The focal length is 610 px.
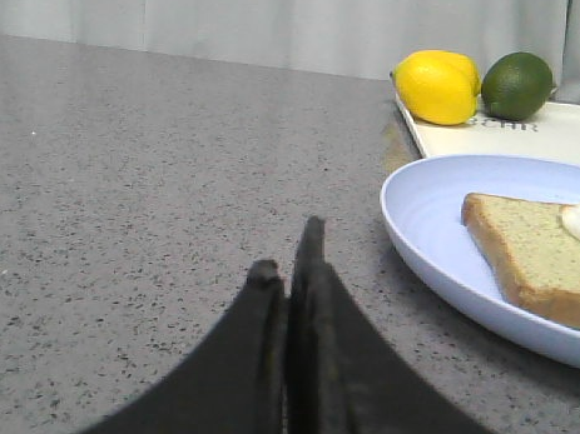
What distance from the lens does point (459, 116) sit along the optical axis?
1.890 feet

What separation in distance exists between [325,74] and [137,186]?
0.424 metres

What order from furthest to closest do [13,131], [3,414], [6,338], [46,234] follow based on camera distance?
1. [13,131]
2. [46,234]
3. [6,338]
4. [3,414]

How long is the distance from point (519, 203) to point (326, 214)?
0.381 ft

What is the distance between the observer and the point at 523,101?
1.999ft

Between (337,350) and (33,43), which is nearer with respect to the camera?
(337,350)

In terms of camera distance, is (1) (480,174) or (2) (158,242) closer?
(2) (158,242)

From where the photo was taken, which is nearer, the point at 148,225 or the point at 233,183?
the point at 148,225

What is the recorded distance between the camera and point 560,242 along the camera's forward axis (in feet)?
1.063

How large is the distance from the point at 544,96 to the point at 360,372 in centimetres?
61.4

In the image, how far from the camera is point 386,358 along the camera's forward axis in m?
0.082

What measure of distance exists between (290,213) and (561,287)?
0.162m

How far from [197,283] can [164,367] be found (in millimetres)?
61

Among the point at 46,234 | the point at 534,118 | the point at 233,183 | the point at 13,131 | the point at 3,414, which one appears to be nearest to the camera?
the point at 3,414

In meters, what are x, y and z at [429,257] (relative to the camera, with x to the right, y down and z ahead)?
(0.076, 0.022, 0.337)

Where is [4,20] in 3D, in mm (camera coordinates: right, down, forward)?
(-358, -247, 763)

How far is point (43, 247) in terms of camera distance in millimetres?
318

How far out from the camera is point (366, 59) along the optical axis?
76.2cm

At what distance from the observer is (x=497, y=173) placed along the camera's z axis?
424 millimetres

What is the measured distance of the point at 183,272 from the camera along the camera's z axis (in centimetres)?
30.9

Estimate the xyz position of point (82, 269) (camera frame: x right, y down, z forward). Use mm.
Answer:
(-100, 25, 302)

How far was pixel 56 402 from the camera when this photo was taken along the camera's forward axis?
0.224 metres

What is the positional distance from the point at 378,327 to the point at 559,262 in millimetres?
98
